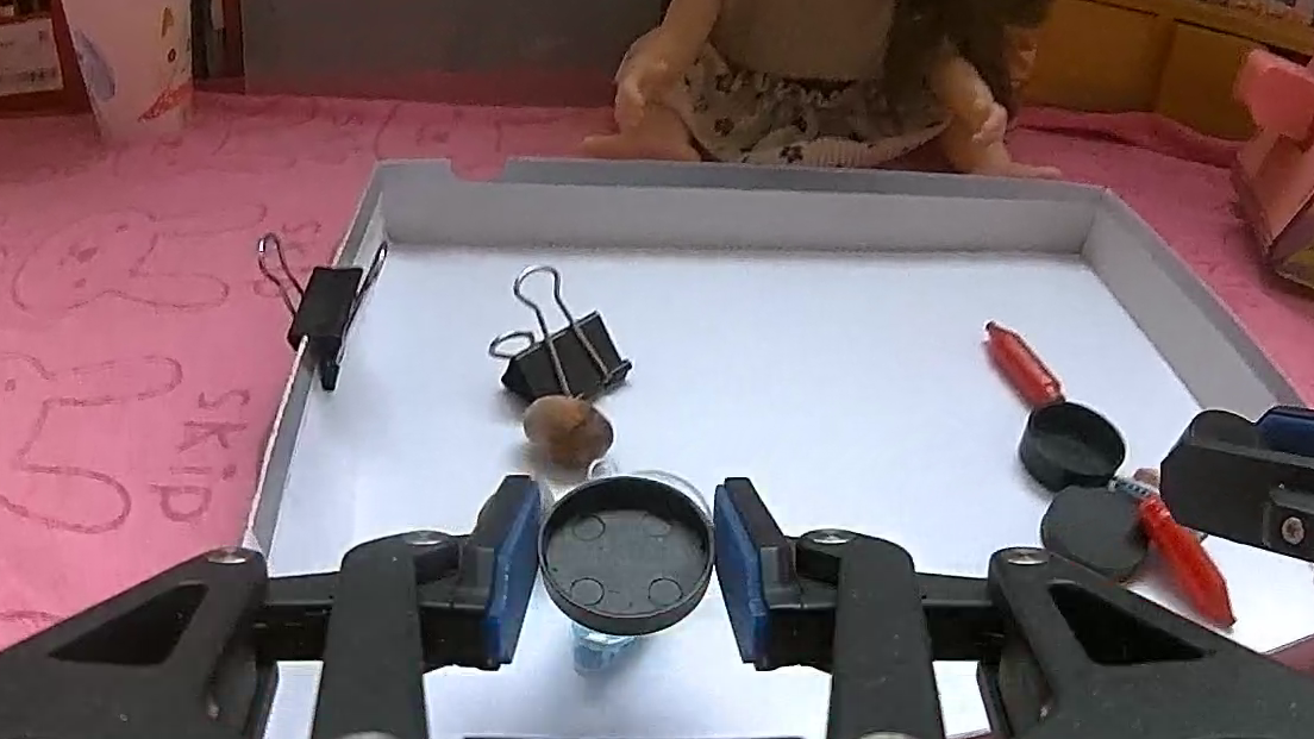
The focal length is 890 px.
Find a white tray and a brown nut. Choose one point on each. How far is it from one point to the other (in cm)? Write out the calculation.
White tray: at (756, 181), depth ≈ 32.6 cm
Brown nut: at (562, 427), depth ≈ 23.0 cm
Difference in the image plane ≈ 9.9 cm
Depth difference = 32.6 - 23.0 = 9.6 cm
Distance = √(difference in the image plane² + depth difference²) = √(9.9² + 9.6²) = 13.8 cm
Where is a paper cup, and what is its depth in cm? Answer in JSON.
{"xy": [125, 11], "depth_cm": 35.5}
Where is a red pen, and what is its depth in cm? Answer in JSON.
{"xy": [1021, 364], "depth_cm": 27.7}
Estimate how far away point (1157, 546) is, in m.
0.211
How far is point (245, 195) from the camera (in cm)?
35.4
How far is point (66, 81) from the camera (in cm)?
42.2
